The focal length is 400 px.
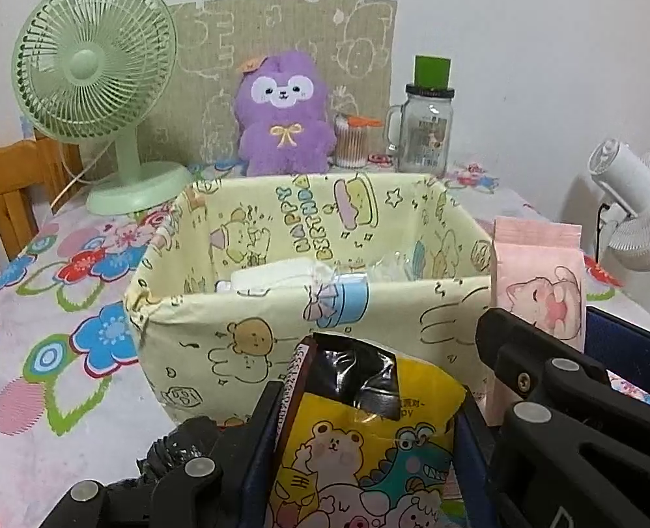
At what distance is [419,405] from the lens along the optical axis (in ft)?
0.318

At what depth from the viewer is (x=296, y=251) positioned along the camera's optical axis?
1.066 feet

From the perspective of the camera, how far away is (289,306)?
171mm

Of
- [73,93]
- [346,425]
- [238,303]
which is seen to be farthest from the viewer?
[73,93]

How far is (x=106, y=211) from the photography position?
1.657ft

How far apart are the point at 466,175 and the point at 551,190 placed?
32.6 cm

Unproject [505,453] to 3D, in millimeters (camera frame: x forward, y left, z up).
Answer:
(57, -30, -32)

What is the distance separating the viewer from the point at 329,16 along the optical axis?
0.573 m

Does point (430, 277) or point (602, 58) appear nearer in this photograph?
point (430, 277)

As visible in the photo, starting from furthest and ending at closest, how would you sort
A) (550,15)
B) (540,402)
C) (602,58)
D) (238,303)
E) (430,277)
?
(602,58) > (550,15) > (430,277) > (238,303) > (540,402)

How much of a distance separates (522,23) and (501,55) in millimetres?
84

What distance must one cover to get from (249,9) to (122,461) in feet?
2.084

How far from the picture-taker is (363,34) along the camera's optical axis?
594 millimetres

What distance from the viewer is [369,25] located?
587 millimetres

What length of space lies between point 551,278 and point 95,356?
0.311m

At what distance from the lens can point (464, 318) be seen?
0.621 ft

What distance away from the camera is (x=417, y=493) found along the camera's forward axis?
88 mm

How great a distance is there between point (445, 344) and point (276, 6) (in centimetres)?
60.1

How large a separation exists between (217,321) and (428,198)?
0.657ft

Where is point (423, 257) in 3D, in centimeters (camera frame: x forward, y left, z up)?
(30.7, -7.7, 0.5)

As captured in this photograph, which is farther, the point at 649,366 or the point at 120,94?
the point at 120,94

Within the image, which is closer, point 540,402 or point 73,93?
point 540,402

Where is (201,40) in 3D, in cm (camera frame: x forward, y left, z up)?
(56.6, 21.0, 36.7)
